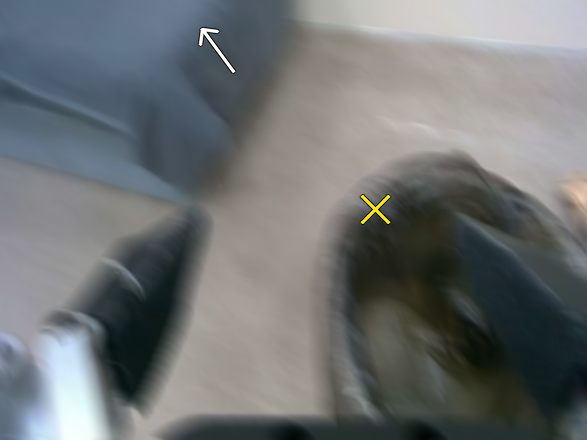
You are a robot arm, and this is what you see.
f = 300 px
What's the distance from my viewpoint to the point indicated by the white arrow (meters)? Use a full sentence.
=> As far as I can tell, the point indicated by the white arrow is 0.557 m from the camera.
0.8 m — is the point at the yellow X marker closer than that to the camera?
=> Yes.
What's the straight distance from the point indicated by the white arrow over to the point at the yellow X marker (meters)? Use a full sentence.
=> The real-world distance between the point indicated by the white arrow and the point at the yellow X marker is approximately 0.434 m.
